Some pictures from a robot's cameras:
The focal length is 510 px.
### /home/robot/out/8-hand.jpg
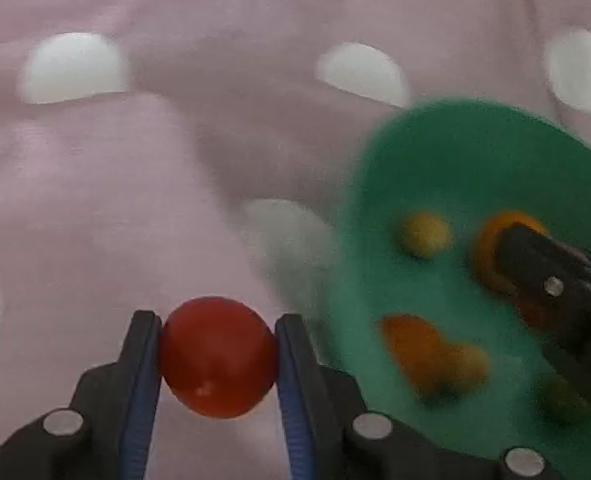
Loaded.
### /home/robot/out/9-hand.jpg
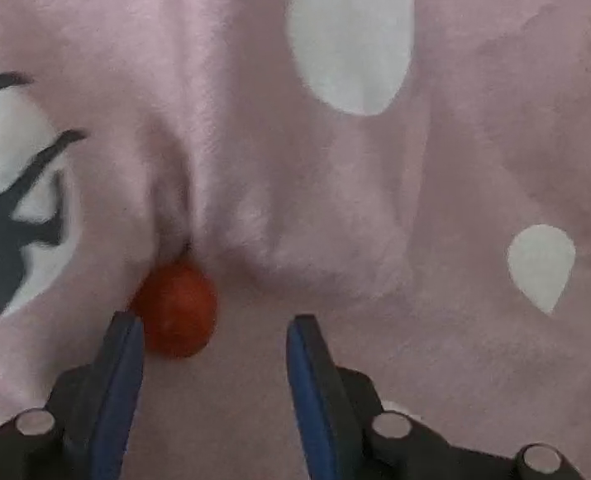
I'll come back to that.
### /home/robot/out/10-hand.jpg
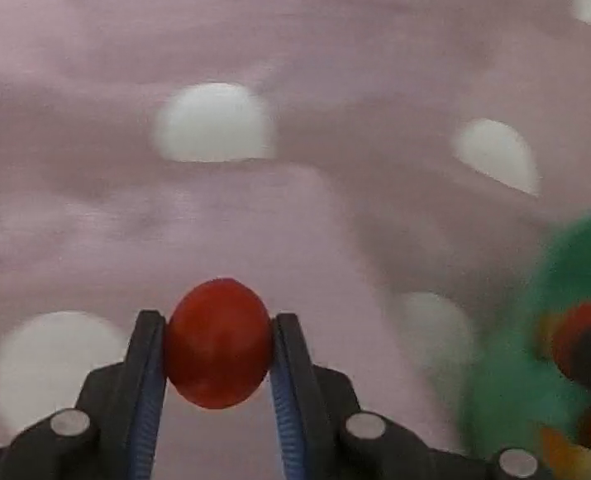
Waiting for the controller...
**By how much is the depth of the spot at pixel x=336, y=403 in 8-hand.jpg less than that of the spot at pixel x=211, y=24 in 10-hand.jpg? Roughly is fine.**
17 cm

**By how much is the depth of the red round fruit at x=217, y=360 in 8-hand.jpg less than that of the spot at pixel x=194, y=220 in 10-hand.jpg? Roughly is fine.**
15 cm

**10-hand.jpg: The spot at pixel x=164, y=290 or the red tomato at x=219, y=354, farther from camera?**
the spot at pixel x=164, y=290

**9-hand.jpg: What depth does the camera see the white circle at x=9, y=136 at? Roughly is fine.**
12 cm

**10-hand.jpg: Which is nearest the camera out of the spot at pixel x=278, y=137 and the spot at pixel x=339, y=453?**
the spot at pixel x=339, y=453

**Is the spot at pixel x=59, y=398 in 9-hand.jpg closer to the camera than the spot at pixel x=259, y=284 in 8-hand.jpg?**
yes

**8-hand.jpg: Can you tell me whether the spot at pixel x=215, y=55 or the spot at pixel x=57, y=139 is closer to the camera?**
the spot at pixel x=57, y=139

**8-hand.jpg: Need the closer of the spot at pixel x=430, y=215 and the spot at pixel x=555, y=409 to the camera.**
the spot at pixel x=555, y=409

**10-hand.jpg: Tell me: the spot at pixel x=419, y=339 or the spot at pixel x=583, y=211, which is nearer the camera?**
the spot at pixel x=419, y=339

